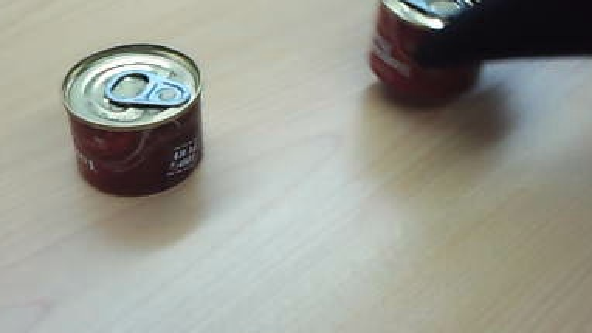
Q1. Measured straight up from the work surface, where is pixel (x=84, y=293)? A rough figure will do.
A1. It's 0.00 m up.

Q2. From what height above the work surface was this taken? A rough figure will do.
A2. It's 0.21 m up.

